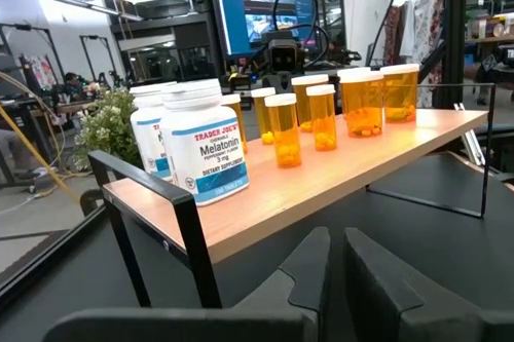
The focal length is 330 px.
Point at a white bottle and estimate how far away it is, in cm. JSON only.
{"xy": [200, 122], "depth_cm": 22.1}
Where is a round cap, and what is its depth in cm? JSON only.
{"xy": [324, 88], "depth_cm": 31.4}
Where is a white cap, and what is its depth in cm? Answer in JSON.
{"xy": [285, 99], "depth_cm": 27.6}
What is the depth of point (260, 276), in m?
0.398
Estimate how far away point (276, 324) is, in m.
0.035
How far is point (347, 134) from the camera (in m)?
0.398
